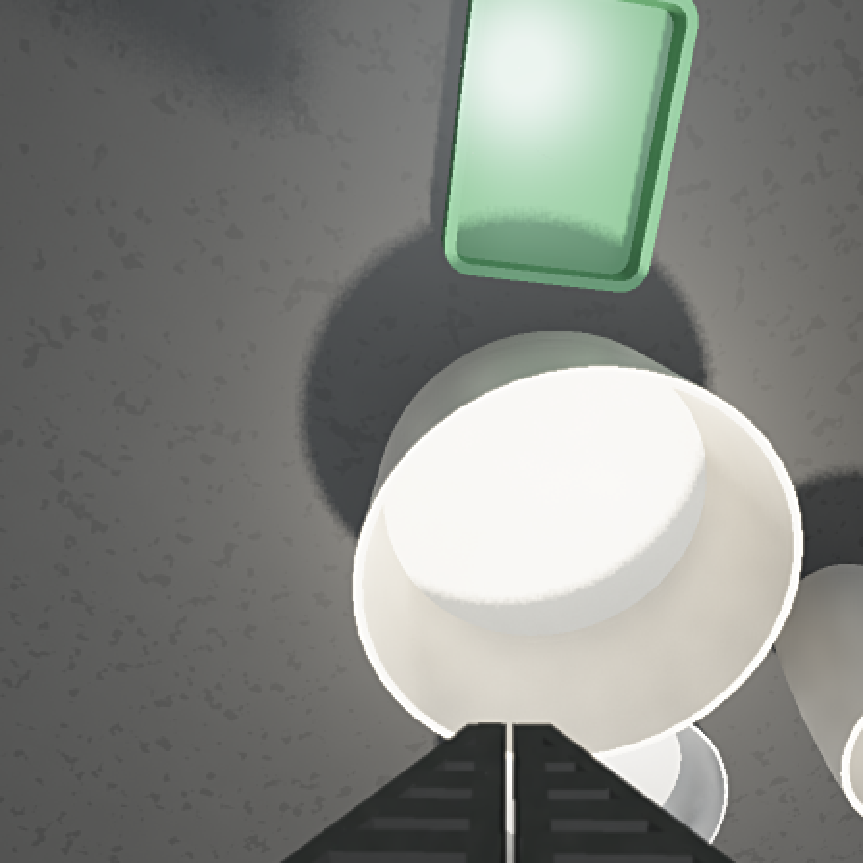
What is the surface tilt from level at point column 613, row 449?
0°
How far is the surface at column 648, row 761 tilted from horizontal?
0°
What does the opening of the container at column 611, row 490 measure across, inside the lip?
12 centimeters
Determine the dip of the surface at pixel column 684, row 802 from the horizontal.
48°
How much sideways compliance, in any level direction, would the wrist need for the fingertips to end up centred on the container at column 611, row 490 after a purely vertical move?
5 centimeters
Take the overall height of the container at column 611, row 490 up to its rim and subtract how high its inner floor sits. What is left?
5 centimeters
